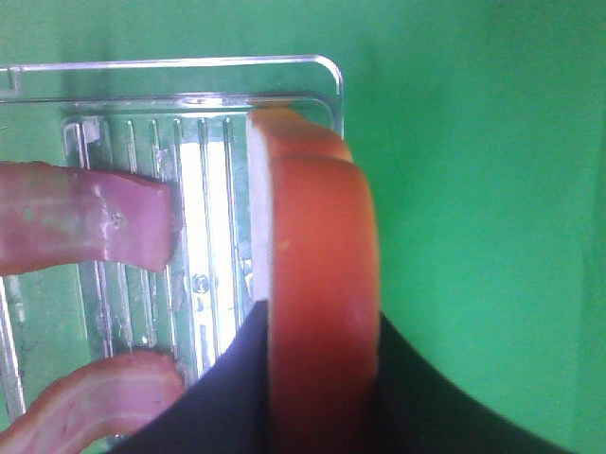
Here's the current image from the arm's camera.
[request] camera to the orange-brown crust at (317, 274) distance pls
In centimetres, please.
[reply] 7 centimetres.
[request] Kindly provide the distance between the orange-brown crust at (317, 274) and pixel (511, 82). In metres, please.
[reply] 0.16 metres.
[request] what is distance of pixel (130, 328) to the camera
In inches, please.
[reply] 9 inches.
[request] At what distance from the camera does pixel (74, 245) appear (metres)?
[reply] 0.21 metres.
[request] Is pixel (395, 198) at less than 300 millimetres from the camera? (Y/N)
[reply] Y.
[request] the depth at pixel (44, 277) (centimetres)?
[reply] 23 centimetres.
